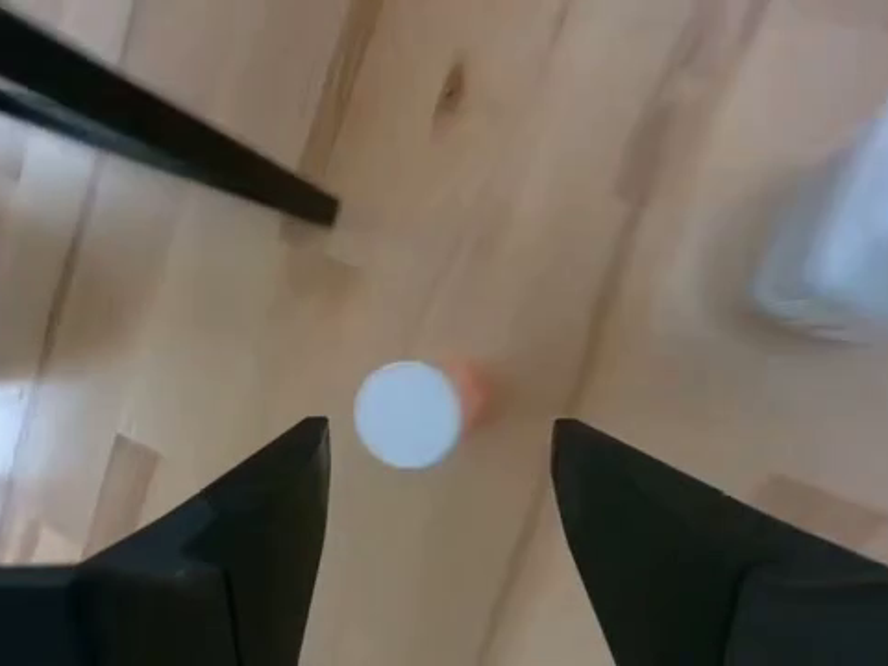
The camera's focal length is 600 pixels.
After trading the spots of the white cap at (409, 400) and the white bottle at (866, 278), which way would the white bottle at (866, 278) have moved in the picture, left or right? Left.
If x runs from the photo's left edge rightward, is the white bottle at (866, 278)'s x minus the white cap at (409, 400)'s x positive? Yes.
